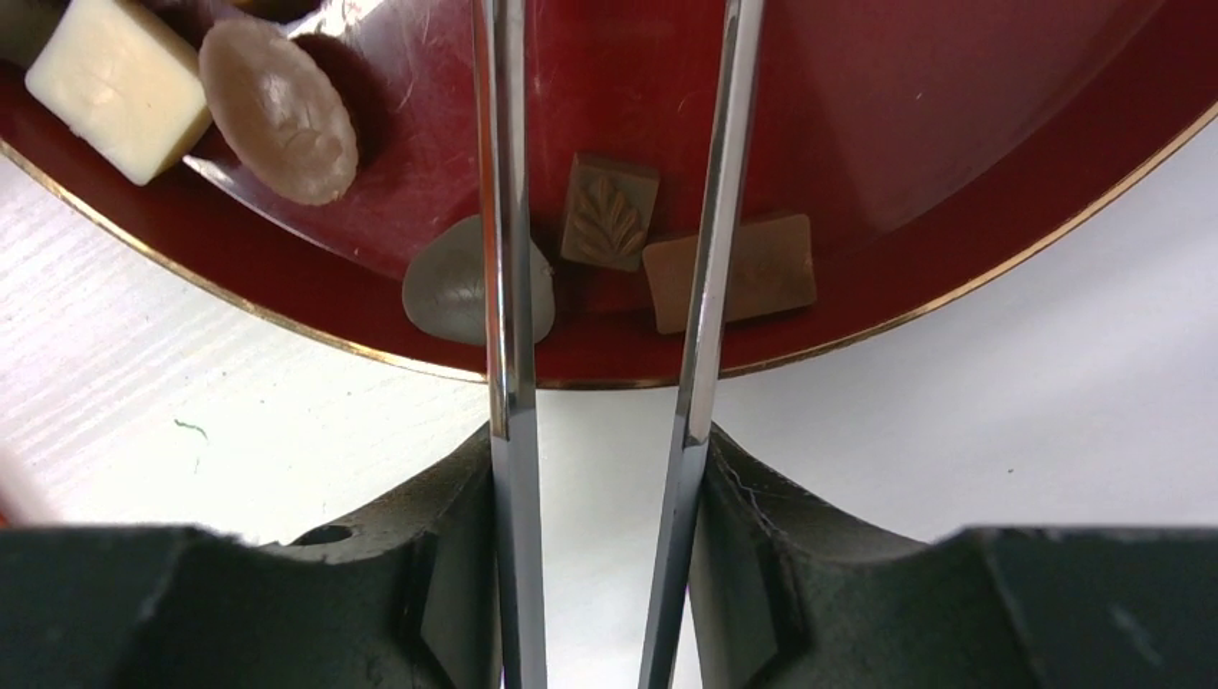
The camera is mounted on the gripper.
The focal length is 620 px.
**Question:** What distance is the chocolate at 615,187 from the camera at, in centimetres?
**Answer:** 13.1 centimetres

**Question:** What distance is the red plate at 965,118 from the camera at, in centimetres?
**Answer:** 13.7 centimetres

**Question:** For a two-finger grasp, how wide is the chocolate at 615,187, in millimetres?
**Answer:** 18 millimetres

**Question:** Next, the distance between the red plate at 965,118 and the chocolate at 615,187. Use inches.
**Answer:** 3.2 inches

